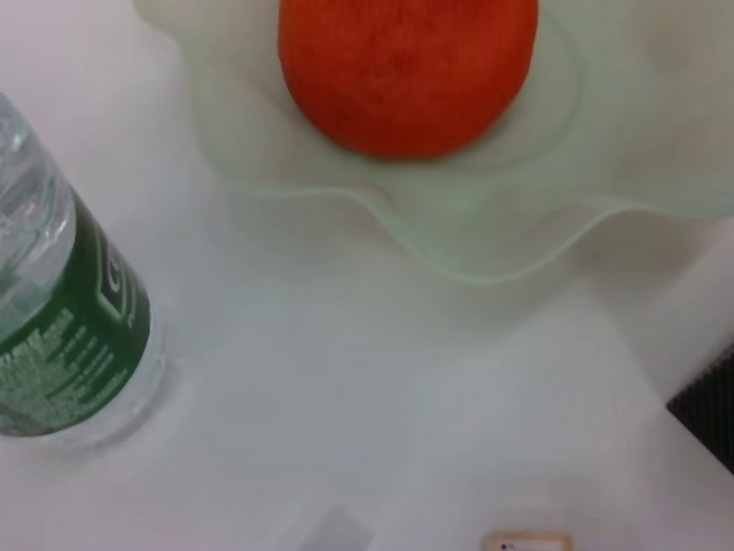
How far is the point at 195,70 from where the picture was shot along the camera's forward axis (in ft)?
0.89

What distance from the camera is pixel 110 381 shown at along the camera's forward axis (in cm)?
18.0

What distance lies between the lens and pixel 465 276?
0.761ft

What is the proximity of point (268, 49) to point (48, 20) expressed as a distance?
0.314 feet

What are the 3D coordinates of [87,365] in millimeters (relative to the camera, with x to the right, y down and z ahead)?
(-69, 21, 167)

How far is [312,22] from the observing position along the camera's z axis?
0.22m

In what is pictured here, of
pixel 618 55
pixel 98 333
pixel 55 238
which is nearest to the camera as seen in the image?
pixel 55 238

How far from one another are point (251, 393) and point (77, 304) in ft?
0.24

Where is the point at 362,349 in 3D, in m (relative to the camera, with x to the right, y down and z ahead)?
(-0.004, 0.023, 0.222)

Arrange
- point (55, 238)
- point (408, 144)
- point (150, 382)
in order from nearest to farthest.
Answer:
point (55, 238)
point (150, 382)
point (408, 144)

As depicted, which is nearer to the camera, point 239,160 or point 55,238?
point 55,238

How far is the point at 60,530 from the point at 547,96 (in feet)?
0.71

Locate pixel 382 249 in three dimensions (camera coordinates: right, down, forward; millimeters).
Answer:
(3, -9, 238)

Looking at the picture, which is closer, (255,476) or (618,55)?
(255,476)

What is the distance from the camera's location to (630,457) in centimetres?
20.7

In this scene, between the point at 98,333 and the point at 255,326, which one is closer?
the point at 98,333

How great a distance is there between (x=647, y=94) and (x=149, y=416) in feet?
0.68

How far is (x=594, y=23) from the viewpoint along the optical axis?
0.27 meters

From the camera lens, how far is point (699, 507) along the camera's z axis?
0.20 metres

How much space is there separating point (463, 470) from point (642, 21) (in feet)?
0.61

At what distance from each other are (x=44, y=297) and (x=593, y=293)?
0.16 metres

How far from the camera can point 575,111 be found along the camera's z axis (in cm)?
25.8

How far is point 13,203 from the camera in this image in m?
0.13
